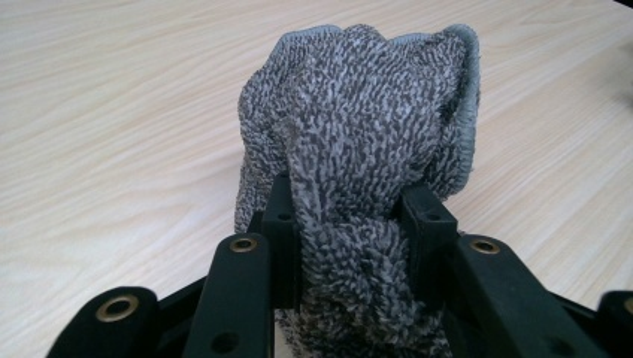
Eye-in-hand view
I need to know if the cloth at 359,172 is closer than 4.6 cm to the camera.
no
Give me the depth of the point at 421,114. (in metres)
0.092 m
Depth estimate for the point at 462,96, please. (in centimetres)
10.9 cm
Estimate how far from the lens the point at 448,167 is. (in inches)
4.2 in
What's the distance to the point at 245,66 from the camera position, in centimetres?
26.3 cm
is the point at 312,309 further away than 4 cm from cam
yes
